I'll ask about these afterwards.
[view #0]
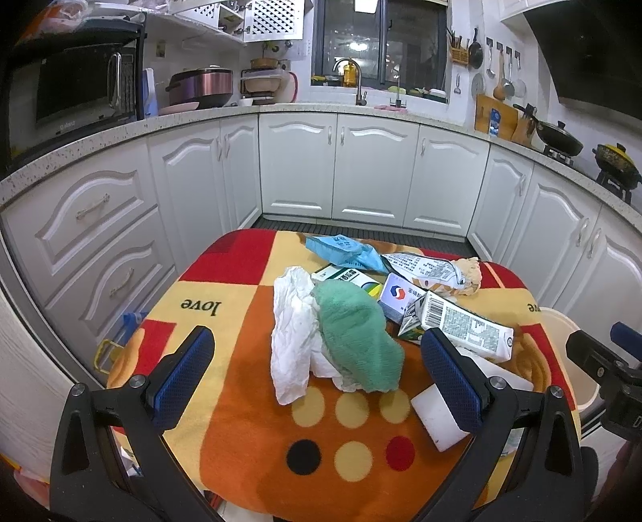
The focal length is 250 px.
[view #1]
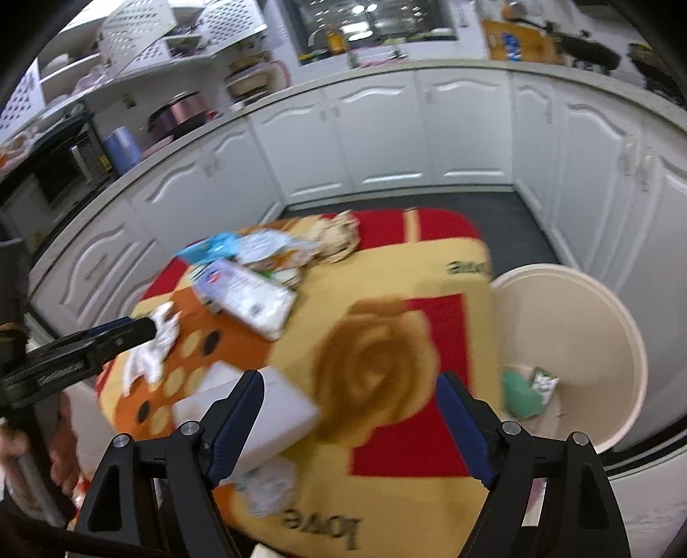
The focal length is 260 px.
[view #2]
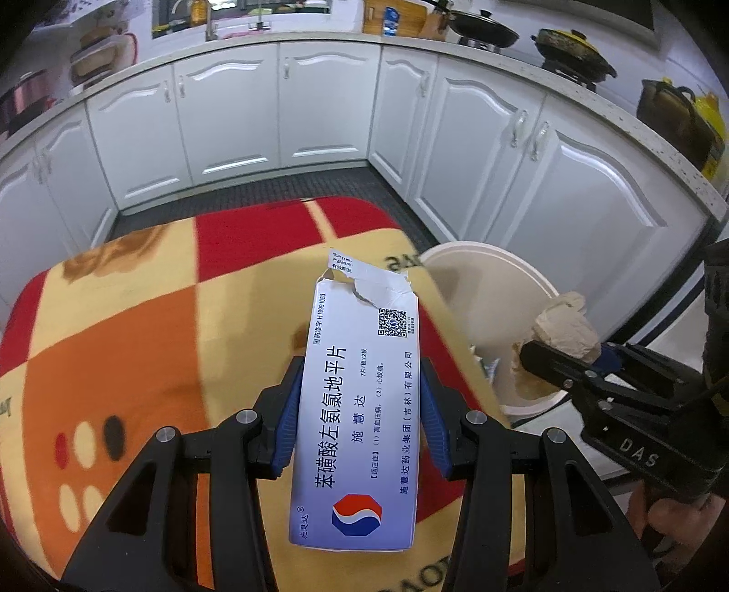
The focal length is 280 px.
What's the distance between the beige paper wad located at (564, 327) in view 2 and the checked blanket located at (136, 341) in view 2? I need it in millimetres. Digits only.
309
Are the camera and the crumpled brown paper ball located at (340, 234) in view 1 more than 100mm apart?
Yes.
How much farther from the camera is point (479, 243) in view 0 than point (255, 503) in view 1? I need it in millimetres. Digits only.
1143
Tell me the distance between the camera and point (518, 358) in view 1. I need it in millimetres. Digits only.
420
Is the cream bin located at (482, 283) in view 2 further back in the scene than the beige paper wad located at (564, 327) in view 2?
Yes.
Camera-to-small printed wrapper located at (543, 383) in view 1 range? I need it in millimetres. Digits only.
377
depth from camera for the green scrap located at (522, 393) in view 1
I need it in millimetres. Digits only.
359
